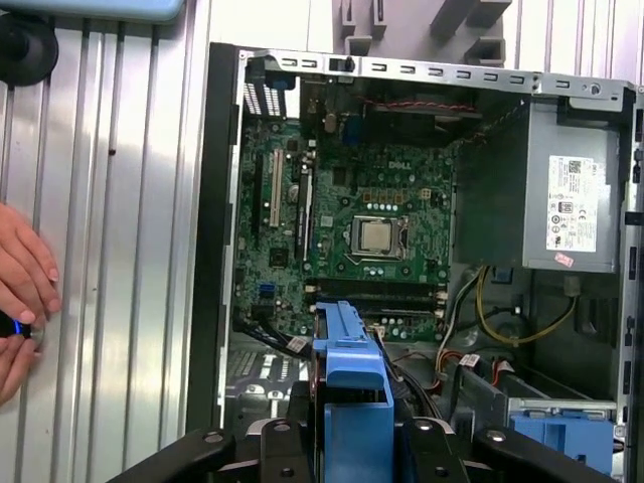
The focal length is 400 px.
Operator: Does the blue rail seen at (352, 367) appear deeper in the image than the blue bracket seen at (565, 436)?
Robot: No.
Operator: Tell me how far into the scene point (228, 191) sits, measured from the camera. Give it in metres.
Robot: About 0.299 m.
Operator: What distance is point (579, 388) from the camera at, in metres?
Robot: About 0.377 m.
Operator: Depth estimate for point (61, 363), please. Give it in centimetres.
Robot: About 45.7 cm.
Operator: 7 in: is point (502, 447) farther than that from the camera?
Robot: No.
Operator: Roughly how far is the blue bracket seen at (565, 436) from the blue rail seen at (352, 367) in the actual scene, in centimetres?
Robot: About 27.8 cm.
